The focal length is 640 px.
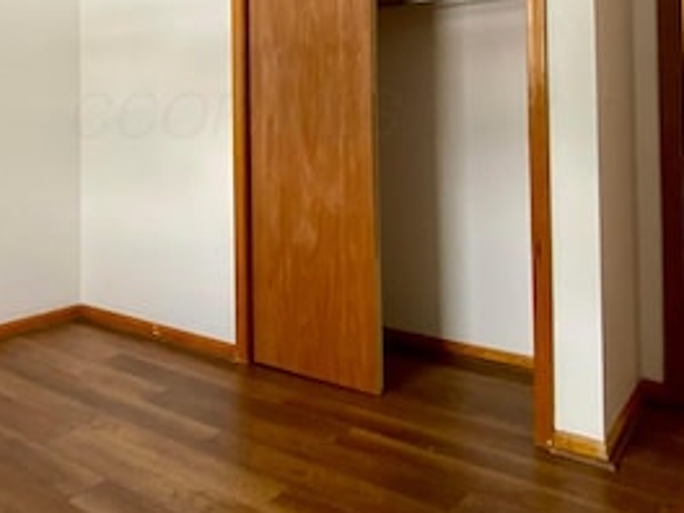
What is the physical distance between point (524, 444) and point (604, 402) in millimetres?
306

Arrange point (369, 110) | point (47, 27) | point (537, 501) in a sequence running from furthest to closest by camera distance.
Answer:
point (47, 27) → point (369, 110) → point (537, 501)

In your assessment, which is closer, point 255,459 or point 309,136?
point 255,459

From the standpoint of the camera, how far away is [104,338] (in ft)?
11.2

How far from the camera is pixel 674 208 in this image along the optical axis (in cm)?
273

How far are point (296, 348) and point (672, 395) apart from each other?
1458 mm

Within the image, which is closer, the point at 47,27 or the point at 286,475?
the point at 286,475

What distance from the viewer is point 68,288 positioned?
12.0 feet

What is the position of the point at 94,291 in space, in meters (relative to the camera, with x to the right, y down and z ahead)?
(-1.47, 0.19, 3.68)

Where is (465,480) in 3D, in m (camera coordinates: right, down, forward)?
(0.34, 0.64, 2.27)

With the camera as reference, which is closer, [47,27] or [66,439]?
[66,439]

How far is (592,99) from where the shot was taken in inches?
86.2

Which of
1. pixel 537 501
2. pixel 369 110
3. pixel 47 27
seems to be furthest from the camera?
pixel 47 27

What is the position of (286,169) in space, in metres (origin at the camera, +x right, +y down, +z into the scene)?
(-0.27, -0.41, 2.87)

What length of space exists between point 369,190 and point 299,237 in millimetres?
406

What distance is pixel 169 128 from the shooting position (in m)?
3.22

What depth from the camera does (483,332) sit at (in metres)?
3.28

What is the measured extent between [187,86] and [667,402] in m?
2.44

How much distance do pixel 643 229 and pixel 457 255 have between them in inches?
31.6

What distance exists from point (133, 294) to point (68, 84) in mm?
1264

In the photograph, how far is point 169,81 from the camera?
316 centimetres

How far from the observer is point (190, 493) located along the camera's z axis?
2.09m

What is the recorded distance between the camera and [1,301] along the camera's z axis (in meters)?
3.28
